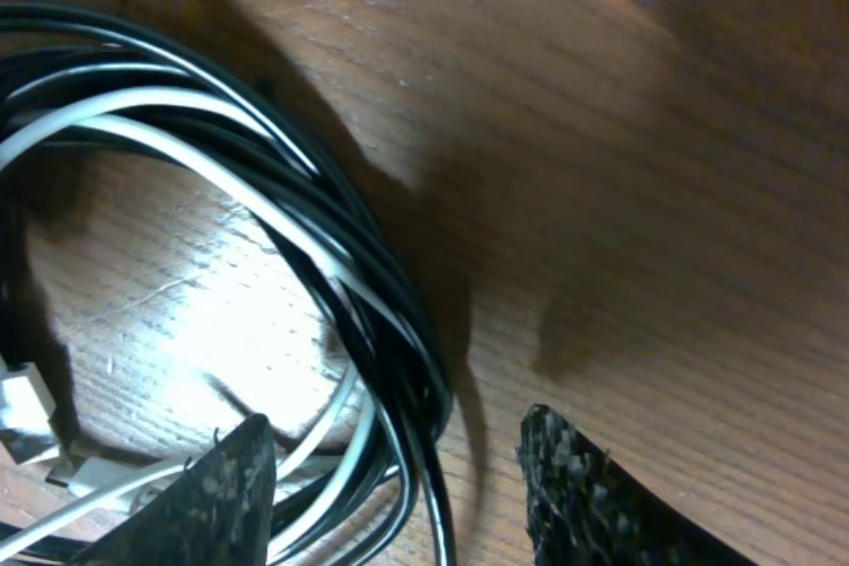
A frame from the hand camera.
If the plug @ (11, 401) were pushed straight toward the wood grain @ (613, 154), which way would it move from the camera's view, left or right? right
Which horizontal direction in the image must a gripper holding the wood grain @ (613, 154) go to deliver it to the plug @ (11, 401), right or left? left
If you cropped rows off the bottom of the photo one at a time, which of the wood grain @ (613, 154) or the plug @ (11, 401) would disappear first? the plug
